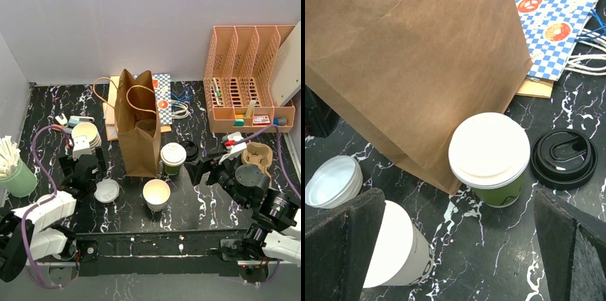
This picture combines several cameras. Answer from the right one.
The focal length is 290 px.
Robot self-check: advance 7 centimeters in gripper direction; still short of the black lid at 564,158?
Yes

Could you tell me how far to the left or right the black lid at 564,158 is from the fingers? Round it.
13 centimeters to the right

